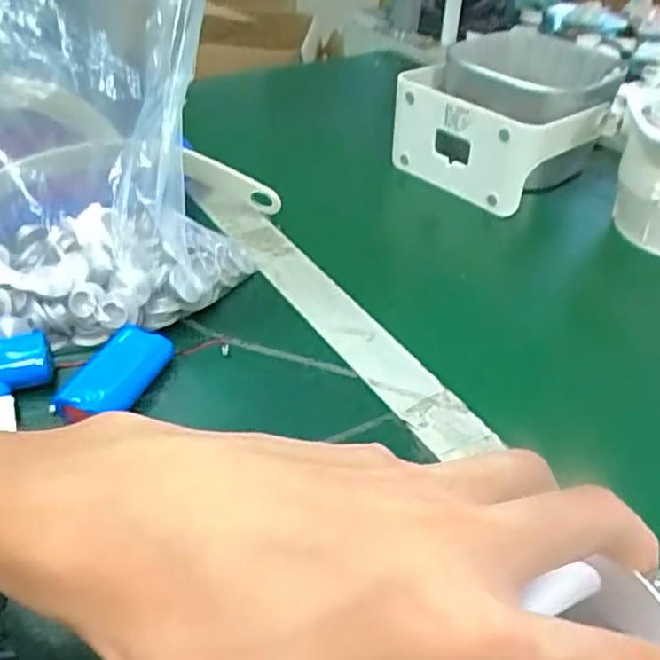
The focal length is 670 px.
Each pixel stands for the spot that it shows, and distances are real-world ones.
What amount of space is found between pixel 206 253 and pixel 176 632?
332 mm

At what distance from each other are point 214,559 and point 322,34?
78.49 inches

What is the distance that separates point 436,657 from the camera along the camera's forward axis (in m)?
0.139

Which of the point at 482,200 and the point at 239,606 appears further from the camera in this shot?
the point at 482,200

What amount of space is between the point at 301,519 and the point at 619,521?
85 millimetres

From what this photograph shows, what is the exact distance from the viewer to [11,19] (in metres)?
0.353

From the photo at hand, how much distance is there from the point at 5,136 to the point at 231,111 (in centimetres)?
47.5

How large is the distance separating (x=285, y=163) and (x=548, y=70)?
478 mm

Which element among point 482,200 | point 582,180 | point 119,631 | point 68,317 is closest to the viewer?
point 119,631

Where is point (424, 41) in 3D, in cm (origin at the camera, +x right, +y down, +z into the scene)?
(13.6, -41.5, 95.8)

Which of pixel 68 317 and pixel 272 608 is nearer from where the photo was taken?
pixel 272 608

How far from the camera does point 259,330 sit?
423 millimetres

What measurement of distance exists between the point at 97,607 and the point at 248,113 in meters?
0.837

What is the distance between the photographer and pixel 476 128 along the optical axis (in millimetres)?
556

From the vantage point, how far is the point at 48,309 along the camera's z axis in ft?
1.301

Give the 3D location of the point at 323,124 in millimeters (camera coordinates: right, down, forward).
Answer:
(-10, -302, 980)

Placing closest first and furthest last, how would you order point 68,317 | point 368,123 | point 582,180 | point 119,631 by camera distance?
point 119,631 → point 68,317 → point 582,180 → point 368,123

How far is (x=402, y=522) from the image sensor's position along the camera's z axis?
0.156m

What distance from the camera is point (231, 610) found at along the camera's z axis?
0.139 m

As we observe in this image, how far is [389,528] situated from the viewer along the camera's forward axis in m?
0.153

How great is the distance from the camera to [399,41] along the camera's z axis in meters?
0.972

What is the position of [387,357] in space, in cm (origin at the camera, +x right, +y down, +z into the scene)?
(3.6, 1.7, 41.5)
